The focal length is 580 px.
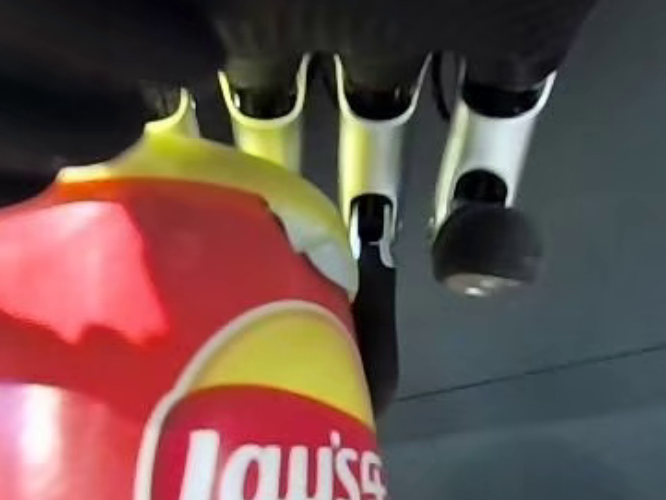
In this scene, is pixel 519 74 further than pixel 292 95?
No

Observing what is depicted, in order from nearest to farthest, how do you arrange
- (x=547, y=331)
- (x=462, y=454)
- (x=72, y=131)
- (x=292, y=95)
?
(x=72, y=131) → (x=292, y=95) → (x=547, y=331) → (x=462, y=454)

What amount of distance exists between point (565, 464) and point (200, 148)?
432 mm

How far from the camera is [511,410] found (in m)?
0.450

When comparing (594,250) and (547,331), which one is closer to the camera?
(594,250)

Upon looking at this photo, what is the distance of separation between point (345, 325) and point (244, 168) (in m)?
0.030

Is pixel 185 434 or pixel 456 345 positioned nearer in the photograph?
pixel 185 434

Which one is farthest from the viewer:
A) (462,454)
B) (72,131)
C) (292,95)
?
(462,454)

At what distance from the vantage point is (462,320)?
0.458 meters

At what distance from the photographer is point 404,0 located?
0.223 feet

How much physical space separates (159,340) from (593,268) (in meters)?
0.373

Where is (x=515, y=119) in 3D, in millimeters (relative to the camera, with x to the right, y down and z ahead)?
(32, -22, 109)

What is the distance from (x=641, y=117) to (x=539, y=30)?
0.324m

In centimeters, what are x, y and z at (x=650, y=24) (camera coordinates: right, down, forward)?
(17.3, -12.0, 34.7)

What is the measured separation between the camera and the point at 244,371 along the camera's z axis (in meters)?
0.076

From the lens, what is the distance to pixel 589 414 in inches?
16.37

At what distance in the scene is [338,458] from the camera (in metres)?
0.078

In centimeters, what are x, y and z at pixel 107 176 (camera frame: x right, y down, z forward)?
(-3.2, -1.0, 8.6)

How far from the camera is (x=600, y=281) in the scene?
1.287 ft

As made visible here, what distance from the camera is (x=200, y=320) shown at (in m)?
0.077

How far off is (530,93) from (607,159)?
0.301 meters

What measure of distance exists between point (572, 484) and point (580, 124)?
0.865 feet

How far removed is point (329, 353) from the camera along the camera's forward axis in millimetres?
88
